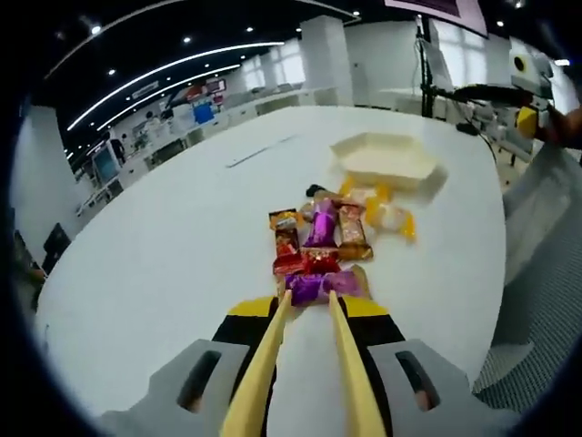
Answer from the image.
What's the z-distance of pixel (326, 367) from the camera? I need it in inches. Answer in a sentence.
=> I'd estimate 4.6 inches.
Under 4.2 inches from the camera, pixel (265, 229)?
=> no
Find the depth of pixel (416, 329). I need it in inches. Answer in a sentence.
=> The camera is 4.9 inches from pixel (416, 329).
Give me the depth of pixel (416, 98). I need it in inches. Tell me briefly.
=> Around 60.1 inches.
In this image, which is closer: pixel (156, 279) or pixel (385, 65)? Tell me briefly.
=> Pixel (156, 279), by the look of it.
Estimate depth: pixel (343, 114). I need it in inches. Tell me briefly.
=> Looks like 29.5 inches.
